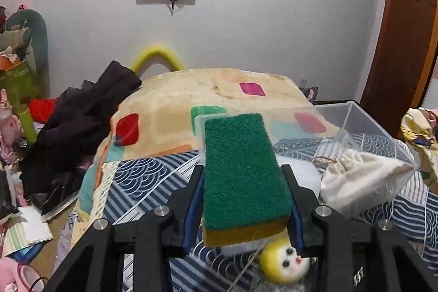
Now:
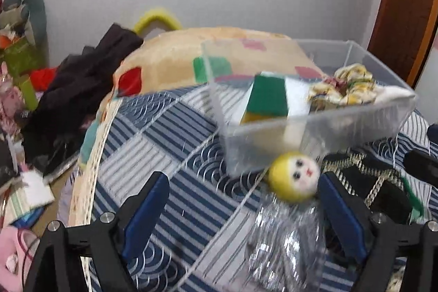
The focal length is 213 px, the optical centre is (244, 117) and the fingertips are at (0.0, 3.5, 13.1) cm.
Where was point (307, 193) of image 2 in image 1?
[295, 278]
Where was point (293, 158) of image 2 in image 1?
[283, 248]
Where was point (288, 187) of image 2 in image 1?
[277, 273]
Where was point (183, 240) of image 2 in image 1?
out of view
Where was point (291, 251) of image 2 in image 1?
out of view
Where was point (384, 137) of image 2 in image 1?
[379, 204]
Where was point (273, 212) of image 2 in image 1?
out of view
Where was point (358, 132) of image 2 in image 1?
[352, 208]
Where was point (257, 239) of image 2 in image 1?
out of view
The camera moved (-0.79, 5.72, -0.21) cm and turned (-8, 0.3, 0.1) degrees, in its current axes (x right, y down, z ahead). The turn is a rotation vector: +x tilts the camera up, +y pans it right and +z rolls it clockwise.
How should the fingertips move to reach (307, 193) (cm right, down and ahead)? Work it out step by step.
Match in image 1: (295, 278)
Lens distortion: too large to triangulate
Estimated depth ≈ 16.6 cm
Right of the camera ≈ 5.3 cm
Down from the camera ≈ 6.4 cm
Offset = (right, down, depth) - fingertips = (5.3, 6.4, 16.6) - (0.0, 3.5, 13.1) = (5.3, 2.9, 3.5) cm
Is that point where the fingertips would close? no
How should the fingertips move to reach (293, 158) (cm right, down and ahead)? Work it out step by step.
Match in image 1: (283, 248)
Lens distortion: too large to triangulate
Estimated depth ≈ 18.4 cm
Right of the camera ≈ 4.5 cm
Down from the camera ≈ 3.7 cm
Offset = (right, down, depth) - fingertips = (4.5, 3.7, 18.4) - (0.0, 3.5, 13.1) = (4.5, 0.2, 5.3) cm
Is that point where the fingertips would close? no
